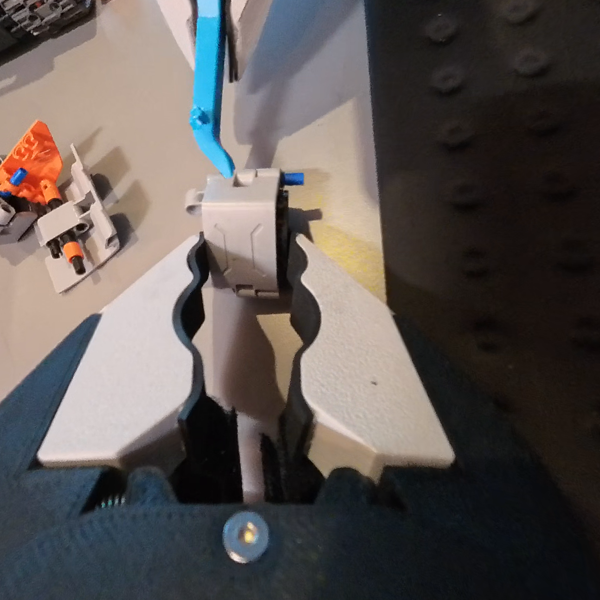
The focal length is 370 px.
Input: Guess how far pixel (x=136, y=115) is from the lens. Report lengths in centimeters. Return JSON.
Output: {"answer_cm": 18.8}
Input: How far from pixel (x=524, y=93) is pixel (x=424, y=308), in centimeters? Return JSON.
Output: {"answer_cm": 7.6}
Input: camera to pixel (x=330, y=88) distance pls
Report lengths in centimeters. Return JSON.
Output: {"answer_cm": 16.5}
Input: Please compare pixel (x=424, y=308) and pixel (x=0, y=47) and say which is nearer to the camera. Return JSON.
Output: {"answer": "pixel (x=424, y=308)"}
